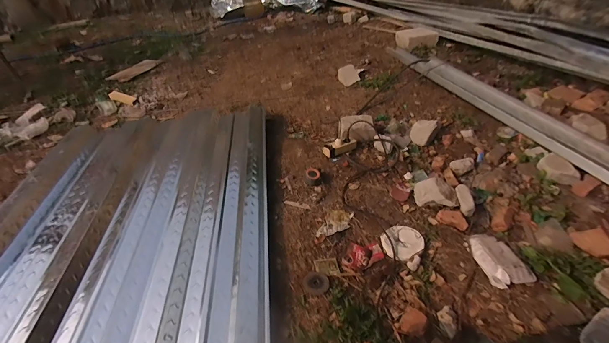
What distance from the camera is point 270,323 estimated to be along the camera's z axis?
0.791 m

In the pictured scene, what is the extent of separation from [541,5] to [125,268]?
7.774 ft

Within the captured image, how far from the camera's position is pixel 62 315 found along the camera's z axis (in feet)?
2.875

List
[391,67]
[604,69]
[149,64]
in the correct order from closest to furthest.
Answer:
1. [604,69]
2. [391,67]
3. [149,64]

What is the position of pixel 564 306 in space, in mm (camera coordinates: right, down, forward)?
(682, 354, 787)

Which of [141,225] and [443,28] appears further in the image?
[443,28]

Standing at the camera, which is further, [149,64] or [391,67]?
[149,64]

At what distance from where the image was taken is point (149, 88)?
2.208 m

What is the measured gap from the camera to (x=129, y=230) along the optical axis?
1.073 metres

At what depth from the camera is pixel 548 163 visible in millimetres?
1099

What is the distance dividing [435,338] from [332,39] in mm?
2389

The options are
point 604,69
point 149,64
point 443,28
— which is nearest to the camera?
point 604,69

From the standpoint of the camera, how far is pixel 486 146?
131.4 cm

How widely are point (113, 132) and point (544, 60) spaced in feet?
7.682

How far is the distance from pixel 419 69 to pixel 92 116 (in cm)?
197.5

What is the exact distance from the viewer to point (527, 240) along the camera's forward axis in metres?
0.968

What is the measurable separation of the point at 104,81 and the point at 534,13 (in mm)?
2891

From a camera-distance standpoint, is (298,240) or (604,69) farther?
(604,69)

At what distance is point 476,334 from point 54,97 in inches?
107.20

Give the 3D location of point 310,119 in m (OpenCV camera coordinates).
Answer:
(0.036, -0.290, 1.672)

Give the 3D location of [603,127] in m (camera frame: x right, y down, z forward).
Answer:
(1.064, -0.157, 1.068)

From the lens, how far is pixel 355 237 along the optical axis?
103.8 centimetres

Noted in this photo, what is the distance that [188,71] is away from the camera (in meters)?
2.365
